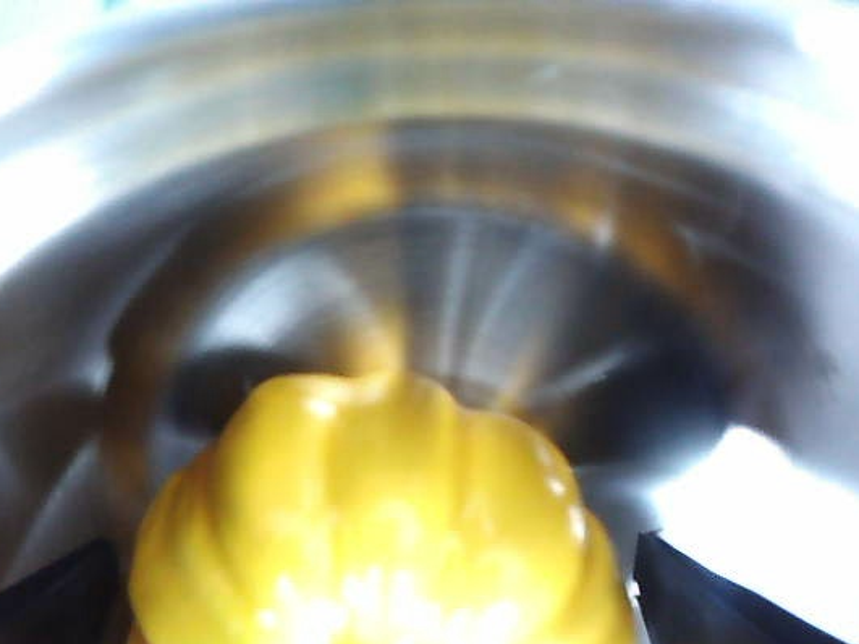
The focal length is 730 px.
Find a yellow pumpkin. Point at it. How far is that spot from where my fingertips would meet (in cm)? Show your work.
Where the fingertips would meet: pixel (381, 561), depth ≈ 12.3 cm
Yellow pumpkin: pixel (379, 536), depth ≈ 8.6 cm
Forward = object depth − fingertip depth = 8.6 − 12.3 = -3.7 cm
Right of the fingertips ≈ -0.1 cm
Down from the fingertips ≈ -1.2 cm
Straight-line distance = √(forward² + right² + down²) = √((-3.7)² + (-0.1)² + (-1.2)²) = 3.9 cm
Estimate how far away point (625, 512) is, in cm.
13.2
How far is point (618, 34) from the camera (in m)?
0.109
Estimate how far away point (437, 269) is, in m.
0.120
